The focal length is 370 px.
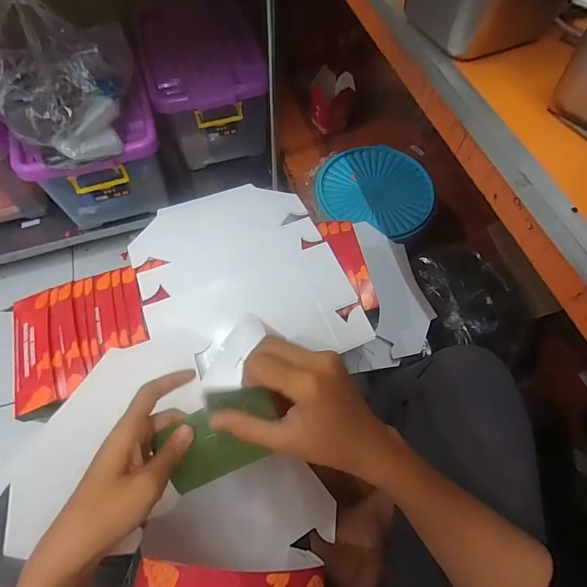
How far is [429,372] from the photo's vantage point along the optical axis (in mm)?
412

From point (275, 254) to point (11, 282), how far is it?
105.9cm

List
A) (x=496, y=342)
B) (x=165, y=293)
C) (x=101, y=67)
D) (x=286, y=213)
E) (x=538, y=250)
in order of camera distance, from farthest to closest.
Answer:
(x=101, y=67), (x=496, y=342), (x=286, y=213), (x=165, y=293), (x=538, y=250)

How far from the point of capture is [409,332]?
630mm

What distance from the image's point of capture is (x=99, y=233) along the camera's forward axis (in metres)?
1.14

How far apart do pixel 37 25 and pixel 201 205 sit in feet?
1.76

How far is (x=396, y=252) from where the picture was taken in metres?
0.70

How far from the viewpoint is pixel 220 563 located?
16.50 inches

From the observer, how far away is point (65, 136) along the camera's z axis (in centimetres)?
80.4

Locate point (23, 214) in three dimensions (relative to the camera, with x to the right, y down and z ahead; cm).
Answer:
(-80.2, -23.4, 110.9)

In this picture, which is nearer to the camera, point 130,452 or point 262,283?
point 130,452

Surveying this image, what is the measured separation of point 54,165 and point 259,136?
58.3cm

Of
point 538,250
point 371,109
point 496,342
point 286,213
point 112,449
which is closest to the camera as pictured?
point 112,449

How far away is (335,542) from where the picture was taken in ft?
1.51

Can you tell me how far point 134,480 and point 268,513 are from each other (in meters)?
0.26

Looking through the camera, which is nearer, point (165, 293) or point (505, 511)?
point (505, 511)

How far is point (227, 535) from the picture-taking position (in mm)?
433

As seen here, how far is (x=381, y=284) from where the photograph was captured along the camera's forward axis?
2.200 feet

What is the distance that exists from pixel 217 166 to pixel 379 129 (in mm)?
543

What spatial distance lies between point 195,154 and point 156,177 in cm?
16.5

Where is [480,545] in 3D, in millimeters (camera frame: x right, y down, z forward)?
(140, 188, 279)

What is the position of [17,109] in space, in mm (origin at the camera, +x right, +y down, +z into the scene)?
(-595, -395, 804)

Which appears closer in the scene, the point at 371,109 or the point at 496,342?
the point at 496,342
